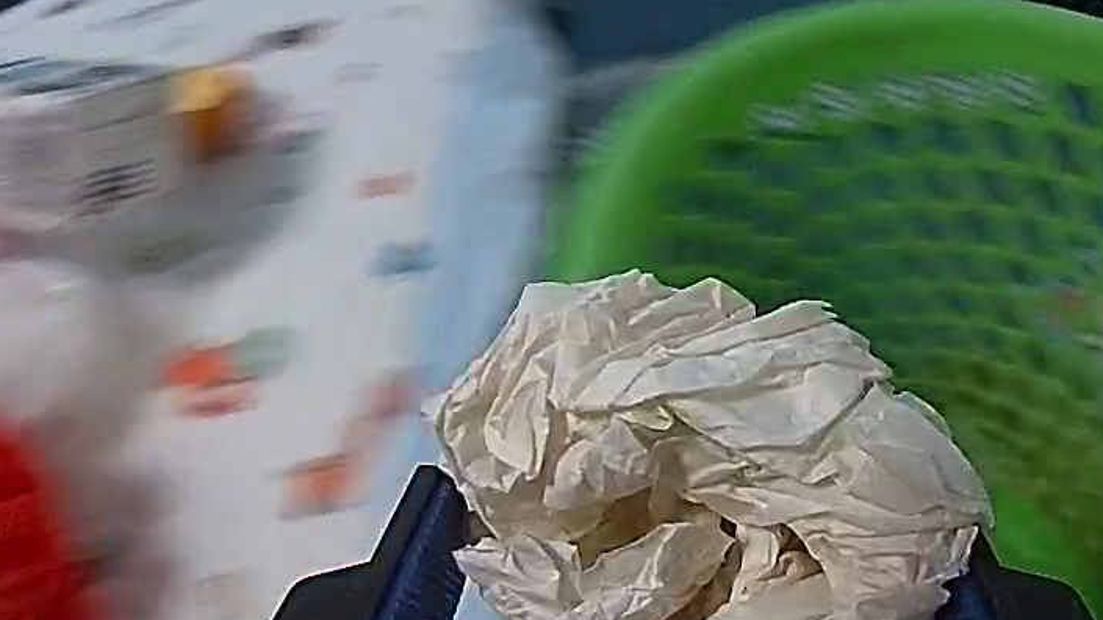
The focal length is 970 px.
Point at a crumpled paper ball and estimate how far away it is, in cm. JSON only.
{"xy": [712, 489], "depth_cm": 10.0}
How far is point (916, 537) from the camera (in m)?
0.094
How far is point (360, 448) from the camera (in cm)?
23.2
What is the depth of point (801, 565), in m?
0.098
